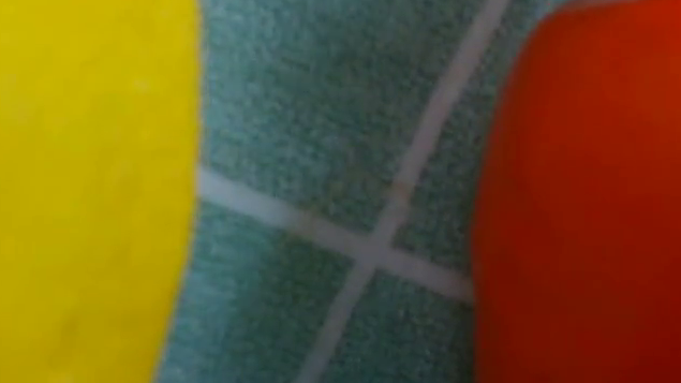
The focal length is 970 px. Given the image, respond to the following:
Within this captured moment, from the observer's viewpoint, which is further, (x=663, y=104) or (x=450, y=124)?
(x=450, y=124)

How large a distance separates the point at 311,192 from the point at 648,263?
33 mm

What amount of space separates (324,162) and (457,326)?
0.026 m

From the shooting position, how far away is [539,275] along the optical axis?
0.091m

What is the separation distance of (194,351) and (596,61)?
0.048 metres

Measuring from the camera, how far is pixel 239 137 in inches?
3.80

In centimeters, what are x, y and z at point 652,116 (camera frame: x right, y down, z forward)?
(2.5, -0.6, 8.3)

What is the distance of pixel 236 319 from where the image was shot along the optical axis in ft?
0.333

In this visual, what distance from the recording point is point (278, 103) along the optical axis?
0.097 m

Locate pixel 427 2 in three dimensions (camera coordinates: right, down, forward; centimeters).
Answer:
(0.8, -1.9, 10.0)

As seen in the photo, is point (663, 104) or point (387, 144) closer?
point (663, 104)

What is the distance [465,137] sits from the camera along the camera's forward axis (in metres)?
0.106

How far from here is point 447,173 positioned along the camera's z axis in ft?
0.348

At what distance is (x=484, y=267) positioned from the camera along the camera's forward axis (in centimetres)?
9.8

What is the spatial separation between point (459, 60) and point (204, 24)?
0.027 meters

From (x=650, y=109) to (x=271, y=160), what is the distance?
0.036 m

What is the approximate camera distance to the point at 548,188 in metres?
0.088

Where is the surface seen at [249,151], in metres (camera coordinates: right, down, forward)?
(-0.009, -0.004, 0.097)

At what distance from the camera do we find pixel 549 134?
0.088m
